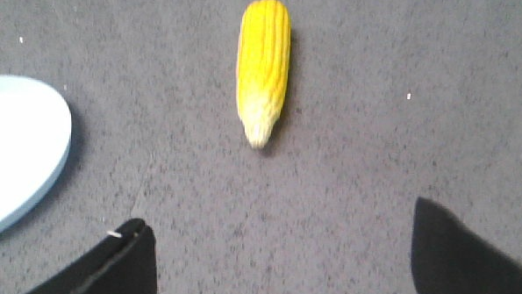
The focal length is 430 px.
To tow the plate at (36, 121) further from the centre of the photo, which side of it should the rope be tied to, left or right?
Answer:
left
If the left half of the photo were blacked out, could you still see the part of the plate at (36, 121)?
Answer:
no
